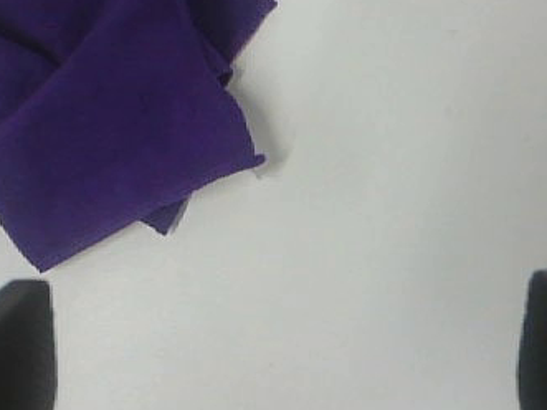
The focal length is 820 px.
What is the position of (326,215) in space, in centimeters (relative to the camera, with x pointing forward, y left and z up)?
(41.9, -2.7, -0.5)

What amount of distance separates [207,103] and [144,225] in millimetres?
78

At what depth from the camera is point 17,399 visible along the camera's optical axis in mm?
107

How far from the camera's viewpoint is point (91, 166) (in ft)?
1.33

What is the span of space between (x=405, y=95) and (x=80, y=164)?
16.6cm

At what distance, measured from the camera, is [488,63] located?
41.4cm

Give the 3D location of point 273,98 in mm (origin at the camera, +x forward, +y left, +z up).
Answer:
(422, 0, 55)

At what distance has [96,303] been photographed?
1.400 ft

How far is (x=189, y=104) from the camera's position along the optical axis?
1.270 ft

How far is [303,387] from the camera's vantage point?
16.52 inches

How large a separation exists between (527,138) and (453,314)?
9.6 centimetres

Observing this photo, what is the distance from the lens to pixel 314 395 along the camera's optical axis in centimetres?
41.9

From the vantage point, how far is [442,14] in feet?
1.36

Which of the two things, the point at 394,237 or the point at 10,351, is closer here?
the point at 10,351

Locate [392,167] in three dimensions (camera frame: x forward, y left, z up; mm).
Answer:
(417, -60, 19)

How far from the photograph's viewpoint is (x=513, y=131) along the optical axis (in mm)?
413

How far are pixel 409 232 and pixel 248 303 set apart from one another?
3.46 inches

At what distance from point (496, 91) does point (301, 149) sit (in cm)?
10.3

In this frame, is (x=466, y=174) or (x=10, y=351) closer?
(x=10, y=351)

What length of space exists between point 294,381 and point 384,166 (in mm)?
115

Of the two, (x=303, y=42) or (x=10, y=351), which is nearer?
(x=10, y=351)
